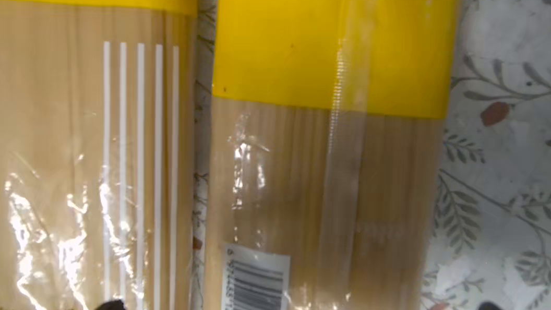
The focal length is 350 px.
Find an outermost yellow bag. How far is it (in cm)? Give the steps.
Position in the image: (325, 89)
Edges: (211, 124), (442, 135)
Size in the image = sqrt((442 - 211)^2 + (135 - 124)^2) = 231 px
True size: about 7.7 cm
Depth = focal length * true size / size in the image = 350 * 7.7 / 231 = 11.7 cm
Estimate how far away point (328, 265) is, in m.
0.115
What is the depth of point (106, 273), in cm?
12.3
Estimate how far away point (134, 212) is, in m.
0.122
